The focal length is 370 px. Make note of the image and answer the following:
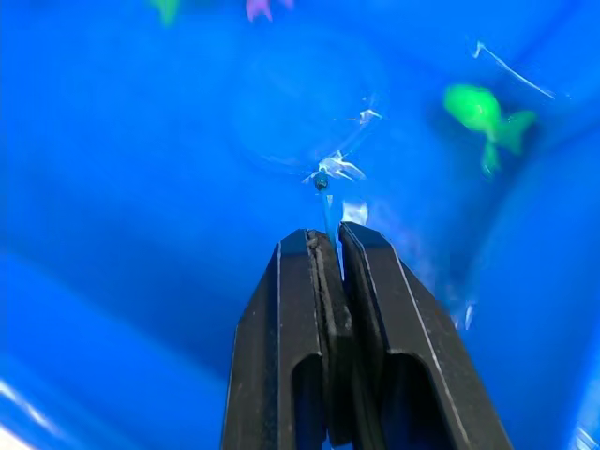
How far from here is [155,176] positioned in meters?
0.160

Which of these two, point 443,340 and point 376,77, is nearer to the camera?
point 443,340

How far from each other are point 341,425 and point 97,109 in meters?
0.169

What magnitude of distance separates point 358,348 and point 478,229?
0.349 feet

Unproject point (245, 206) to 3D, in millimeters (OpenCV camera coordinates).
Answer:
(-23, -7, 156)

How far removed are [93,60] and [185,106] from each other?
0.050 meters

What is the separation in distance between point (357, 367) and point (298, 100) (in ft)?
0.442

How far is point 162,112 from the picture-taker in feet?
0.551

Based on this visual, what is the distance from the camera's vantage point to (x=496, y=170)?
0.158 meters

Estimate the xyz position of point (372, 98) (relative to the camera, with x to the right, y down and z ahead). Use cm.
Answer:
(3.3, -5.7, 16.9)

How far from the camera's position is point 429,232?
0.150m

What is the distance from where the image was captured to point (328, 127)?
0.166 metres

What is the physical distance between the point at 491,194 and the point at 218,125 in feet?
0.405

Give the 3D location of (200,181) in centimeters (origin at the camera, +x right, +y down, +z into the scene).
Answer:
(-4.3, -1.8, 15.9)

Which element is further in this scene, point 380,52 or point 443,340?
point 380,52

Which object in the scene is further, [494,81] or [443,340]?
[494,81]

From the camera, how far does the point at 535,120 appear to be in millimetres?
161

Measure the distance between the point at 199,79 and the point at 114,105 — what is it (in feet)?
0.133

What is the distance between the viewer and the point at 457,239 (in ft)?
0.484

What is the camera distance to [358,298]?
0.226 feet

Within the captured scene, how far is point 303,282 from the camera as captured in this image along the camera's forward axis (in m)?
0.068
